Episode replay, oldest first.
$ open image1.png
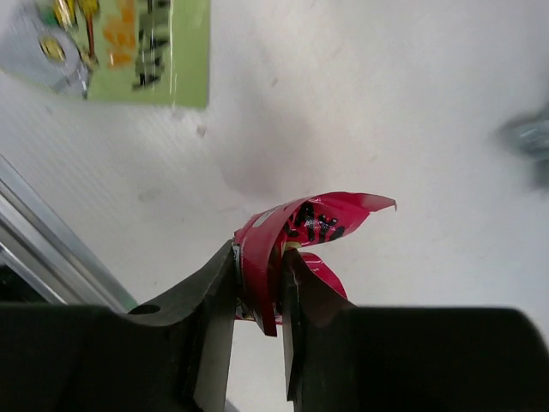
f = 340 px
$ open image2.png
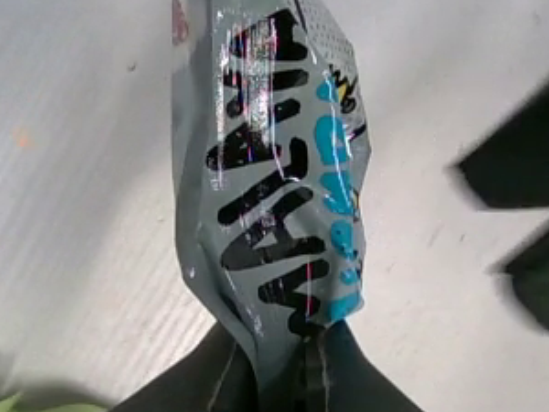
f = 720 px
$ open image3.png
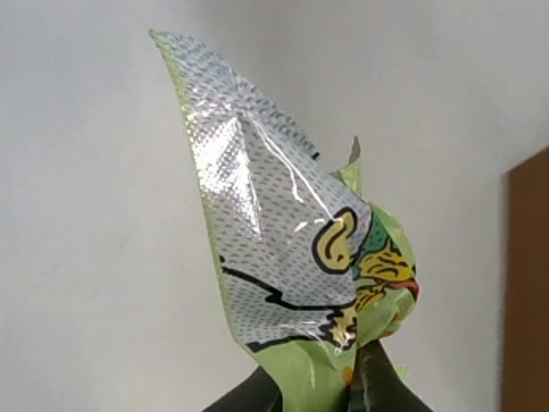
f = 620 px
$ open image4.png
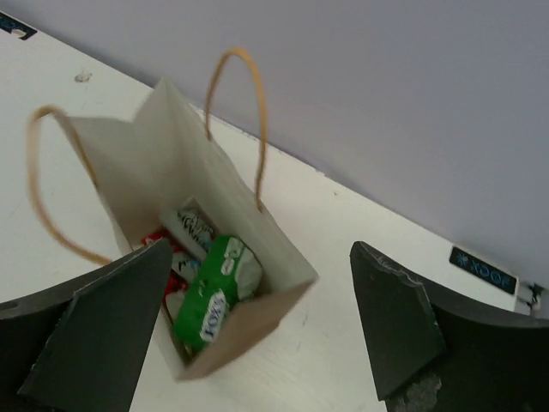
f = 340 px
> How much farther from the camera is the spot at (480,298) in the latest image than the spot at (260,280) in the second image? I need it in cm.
41 cm
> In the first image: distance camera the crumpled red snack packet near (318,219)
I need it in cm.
12 cm
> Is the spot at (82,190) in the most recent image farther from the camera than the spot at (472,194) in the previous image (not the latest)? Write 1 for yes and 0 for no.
1
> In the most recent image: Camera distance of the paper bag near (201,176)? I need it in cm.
35 cm
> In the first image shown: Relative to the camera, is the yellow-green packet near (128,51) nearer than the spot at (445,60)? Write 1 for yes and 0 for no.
1
